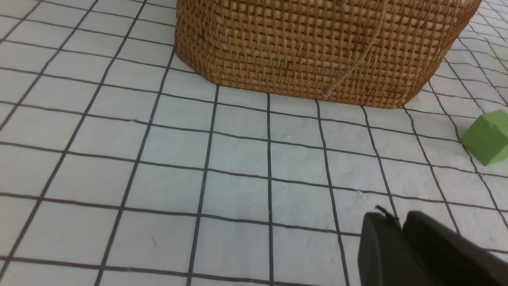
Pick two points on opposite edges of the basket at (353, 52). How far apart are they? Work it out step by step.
Actual span ≈ 25.2 cm
Edges: (176, 54), (445, 54)
Span in the image = 445 − 176 = 269 px
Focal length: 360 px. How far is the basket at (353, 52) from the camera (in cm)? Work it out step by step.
Depth = focal length × actual span ÷ span in the image = 360 × 25.2 ÷ 269 = 33.7 cm
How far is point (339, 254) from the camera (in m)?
0.232
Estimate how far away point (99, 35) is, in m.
0.352
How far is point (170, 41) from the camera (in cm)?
36.8
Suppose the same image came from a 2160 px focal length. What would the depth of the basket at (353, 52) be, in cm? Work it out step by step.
Depth = focal length × actual span ÷ span in the image = 2160 × 25.2 ÷ 269 = 202.3 cm
